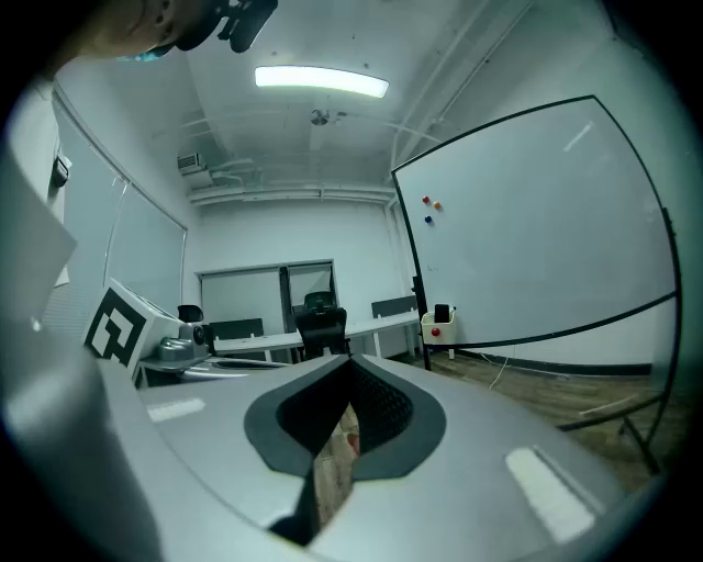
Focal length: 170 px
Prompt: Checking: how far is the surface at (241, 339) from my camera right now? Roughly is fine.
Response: The camera sees the surface at (241, 339) at a depth of 73 in.

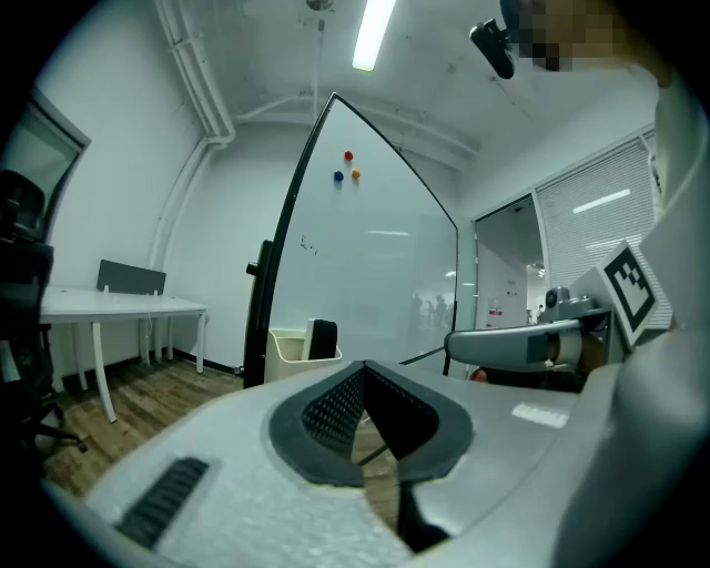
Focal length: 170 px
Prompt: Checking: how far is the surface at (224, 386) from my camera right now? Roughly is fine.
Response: The camera sees the surface at (224, 386) at a depth of 49 in.

